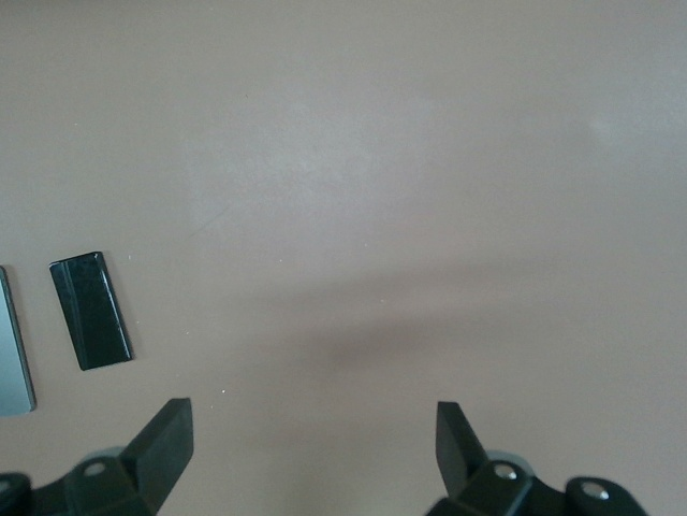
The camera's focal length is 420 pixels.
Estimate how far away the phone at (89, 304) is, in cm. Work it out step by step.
Real size: about 15.7 cm
Edges: (74, 257), (108, 364)
Size in the image = sqrt((108 - 74)^2 + (364 - 257)^2) = 112 px
Distance = focal length * real size / size in the image = 420 * 15.7 / 112 = 58.9 cm
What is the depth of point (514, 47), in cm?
53.6
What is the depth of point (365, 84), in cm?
54.1
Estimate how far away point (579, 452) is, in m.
0.596
